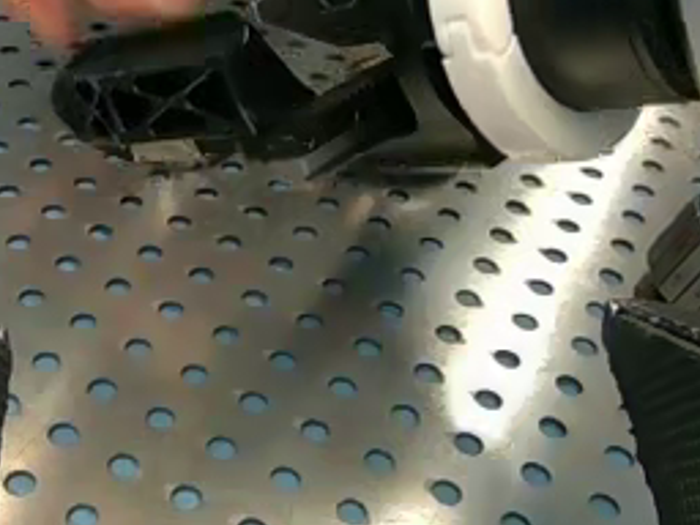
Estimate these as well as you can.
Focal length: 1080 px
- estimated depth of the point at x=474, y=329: 26.9 centimeters
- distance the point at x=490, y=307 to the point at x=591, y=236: 4.5 centimeters
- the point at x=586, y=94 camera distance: 20.3 centimeters
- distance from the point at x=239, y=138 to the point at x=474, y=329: 7.7 centimeters
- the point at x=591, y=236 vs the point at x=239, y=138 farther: The point at x=591, y=236
